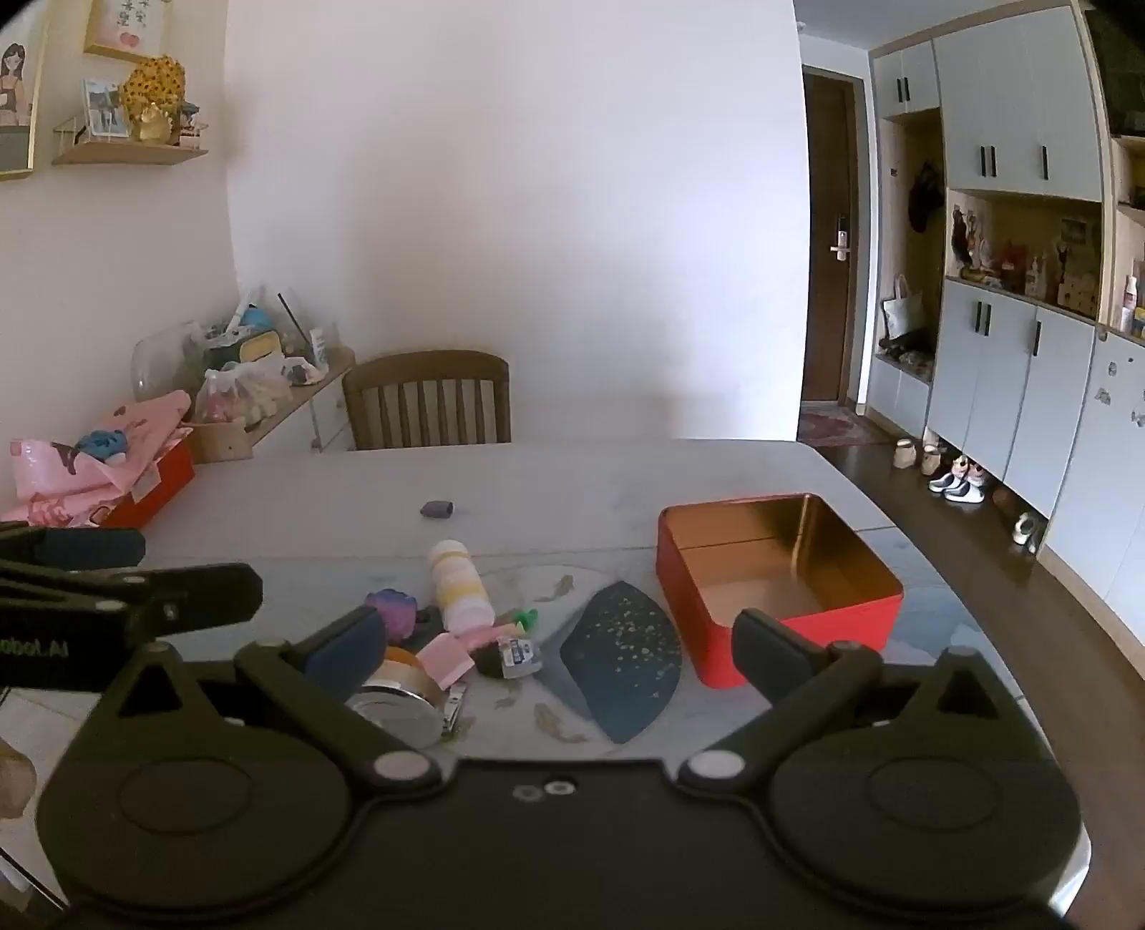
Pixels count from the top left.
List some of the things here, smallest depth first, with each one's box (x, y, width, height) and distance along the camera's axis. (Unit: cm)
- pink plastic block: [417, 633, 57, 56]; 40.8 cm
- purple toy: [365, 589, 52, 56]; 42.8 cm
- white yellow bottle: [427, 540, 68, 95]; 43.3 cm
- small dark gray object: [420, 501, 34, 19]; 63.7 cm
- wooden chair: [344, 351, 167, 99]; 139.6 cm
- white tote bag: [882, 274, 44, 67]; 253.2 cm

